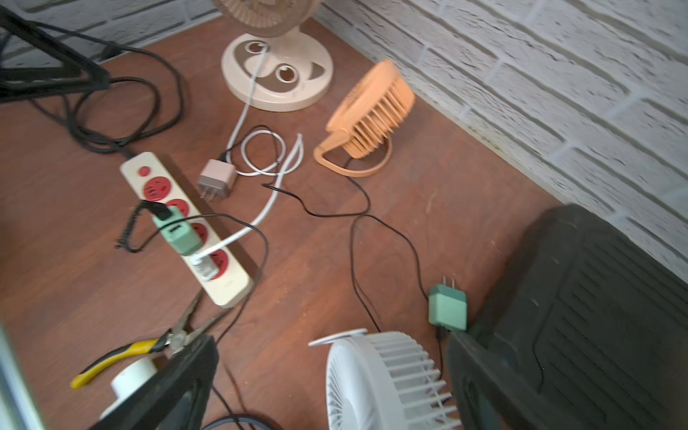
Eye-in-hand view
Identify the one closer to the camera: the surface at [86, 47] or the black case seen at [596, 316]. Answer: black case seen at [596, 316]
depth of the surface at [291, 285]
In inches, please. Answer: 12.8
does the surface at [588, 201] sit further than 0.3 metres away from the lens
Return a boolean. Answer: true
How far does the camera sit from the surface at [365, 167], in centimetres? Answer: 41.9
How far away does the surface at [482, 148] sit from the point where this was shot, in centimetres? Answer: 46.3
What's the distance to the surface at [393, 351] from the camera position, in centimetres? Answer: 20.3
